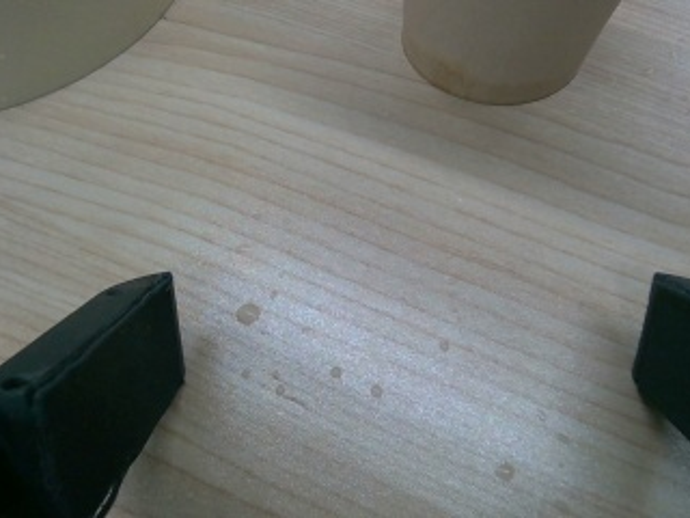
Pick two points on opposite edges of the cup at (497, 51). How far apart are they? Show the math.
Actual size: about 4.8 cm
Edges: (406, 51), (587, 51)
Apparent size = 587 - 406 = 181 px
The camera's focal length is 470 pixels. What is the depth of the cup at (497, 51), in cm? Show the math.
Distance from the camera = focal length * actual size / apparent size = 470 * 4.8 / 181 = 12.5 cm
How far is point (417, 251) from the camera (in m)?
0.112
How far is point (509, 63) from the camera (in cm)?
11.8
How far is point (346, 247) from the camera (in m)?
0.112
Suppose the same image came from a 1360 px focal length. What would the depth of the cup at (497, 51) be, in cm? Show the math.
Distance from the camera = focal length * actual size / apparent size = 1360 * 4.8 / 181 = 36.1 cm
